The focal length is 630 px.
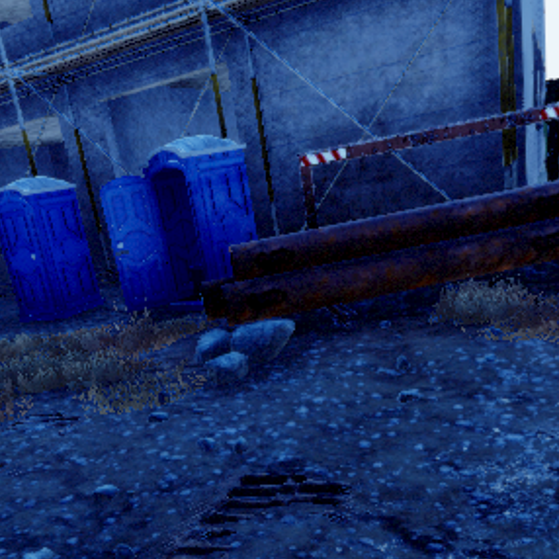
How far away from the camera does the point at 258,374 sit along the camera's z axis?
19.1 feet

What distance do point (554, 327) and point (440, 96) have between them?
6003mm

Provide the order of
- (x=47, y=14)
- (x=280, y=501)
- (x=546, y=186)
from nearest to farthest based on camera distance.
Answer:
(x=280, y=501) → (x=546, y=186) → (x=47, y=14)

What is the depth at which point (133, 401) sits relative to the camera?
543 cm

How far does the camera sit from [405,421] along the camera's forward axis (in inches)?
170

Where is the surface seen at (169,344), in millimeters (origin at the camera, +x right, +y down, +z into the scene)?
(-1374, 840, 7529)

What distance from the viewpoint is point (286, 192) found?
11985mm

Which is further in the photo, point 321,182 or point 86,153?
point 86,153

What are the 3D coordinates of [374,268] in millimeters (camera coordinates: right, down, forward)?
(1037, -50, 7378)

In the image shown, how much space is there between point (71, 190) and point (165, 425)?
7.69 metres

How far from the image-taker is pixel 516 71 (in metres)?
10.5

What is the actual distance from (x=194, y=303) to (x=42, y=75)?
6025 millimetres

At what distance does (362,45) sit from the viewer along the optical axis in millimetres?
11062

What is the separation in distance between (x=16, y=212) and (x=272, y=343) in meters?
6.68

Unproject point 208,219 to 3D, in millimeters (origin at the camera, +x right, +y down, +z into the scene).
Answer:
(-1052, -761, 9061)

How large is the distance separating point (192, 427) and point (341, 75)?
8.05 meters

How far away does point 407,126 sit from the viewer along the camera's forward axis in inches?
434

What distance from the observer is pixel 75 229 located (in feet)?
37.4

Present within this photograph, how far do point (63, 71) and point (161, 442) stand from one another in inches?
403

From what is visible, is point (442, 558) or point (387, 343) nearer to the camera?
point (442, 558)

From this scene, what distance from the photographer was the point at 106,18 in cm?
1261

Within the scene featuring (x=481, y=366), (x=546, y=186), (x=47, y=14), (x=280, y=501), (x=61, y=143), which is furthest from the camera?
(x=61, y=143)

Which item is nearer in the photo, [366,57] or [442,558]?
[442,558]
